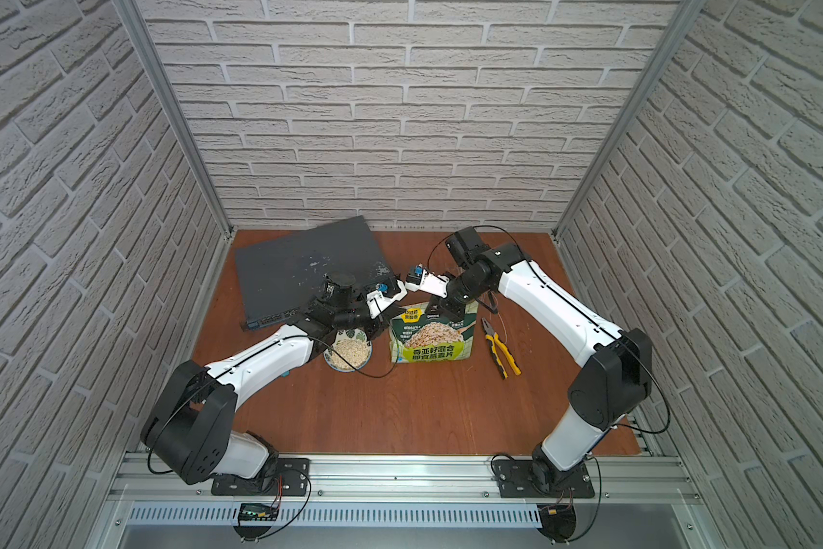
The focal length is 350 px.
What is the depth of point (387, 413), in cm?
84.4
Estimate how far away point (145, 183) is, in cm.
82.5
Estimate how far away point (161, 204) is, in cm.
89.9
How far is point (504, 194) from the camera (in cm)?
116.0
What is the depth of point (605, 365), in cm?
44.2
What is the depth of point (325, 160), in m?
1.062
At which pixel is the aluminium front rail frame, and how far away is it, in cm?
(439, 483), 77.1 cm
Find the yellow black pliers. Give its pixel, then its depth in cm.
(493, 339), 95.4 cm
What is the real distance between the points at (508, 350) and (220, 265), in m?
0.929
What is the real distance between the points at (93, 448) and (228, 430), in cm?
46.1
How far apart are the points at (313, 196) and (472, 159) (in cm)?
52.2
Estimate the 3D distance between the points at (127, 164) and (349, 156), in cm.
55.3
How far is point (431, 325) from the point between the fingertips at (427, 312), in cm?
4.5
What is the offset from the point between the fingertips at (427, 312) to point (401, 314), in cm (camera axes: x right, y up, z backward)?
-6.3, -0.1, 1.6
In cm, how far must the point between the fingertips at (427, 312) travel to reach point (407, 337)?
7.9
